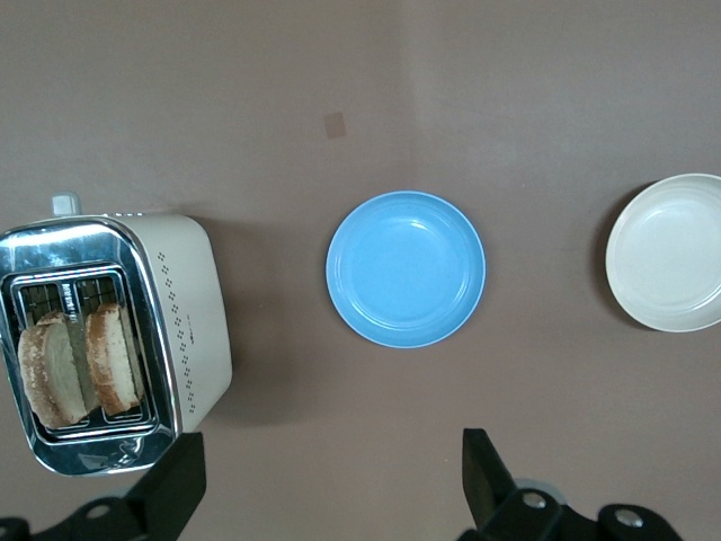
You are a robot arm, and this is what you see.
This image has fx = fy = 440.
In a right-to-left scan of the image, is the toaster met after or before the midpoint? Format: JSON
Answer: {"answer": "after"}
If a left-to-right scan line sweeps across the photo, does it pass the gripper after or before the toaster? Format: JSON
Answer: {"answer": "after"}
